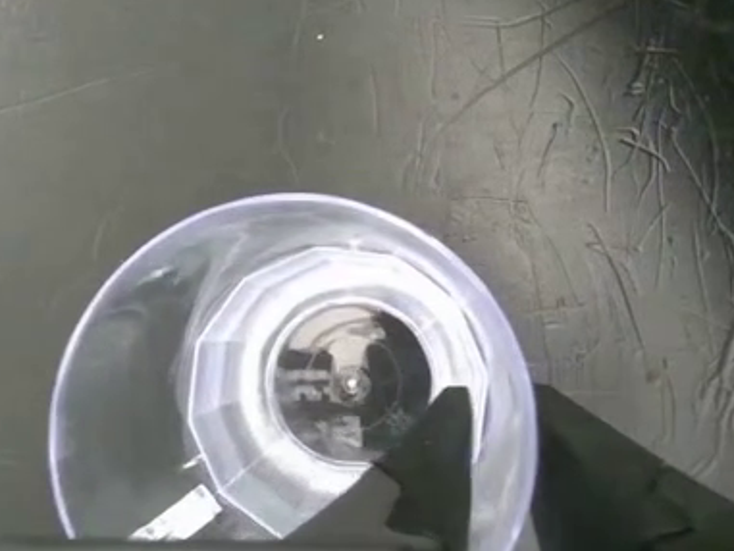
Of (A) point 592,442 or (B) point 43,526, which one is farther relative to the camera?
(B) point 43,526

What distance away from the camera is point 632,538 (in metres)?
0.057

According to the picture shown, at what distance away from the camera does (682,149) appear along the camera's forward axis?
16.4 centimetres

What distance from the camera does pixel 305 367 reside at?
159mm

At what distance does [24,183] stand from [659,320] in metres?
0.178

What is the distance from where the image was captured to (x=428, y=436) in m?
0.081

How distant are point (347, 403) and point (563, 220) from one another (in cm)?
7.6

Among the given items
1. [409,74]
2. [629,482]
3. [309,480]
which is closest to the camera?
[629,482]

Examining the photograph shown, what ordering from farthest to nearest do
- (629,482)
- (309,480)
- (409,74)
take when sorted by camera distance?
(409,74)
(309,480)
(629,482)

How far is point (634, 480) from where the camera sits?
2.59 inches

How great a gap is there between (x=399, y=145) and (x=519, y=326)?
0.059 meters

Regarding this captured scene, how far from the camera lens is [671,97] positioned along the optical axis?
16.5 cm

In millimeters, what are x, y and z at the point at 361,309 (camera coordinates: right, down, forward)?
(-1, 9, 158)

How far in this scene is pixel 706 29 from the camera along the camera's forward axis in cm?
16.5

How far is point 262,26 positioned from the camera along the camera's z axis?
0.178 meters

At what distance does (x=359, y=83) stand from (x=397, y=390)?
8.4 centimetres

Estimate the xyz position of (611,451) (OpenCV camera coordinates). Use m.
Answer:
(0.030, 0.022, 0.074)

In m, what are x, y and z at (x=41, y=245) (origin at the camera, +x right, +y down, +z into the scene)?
(-0.088, -0.008, 0.181)

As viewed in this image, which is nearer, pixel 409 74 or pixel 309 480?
pixel 309 480

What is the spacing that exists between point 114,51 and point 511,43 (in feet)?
0.358

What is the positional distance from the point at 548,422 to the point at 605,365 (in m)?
0.089

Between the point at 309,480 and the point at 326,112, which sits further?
the point at 326,112

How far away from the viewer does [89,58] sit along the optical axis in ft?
0.598
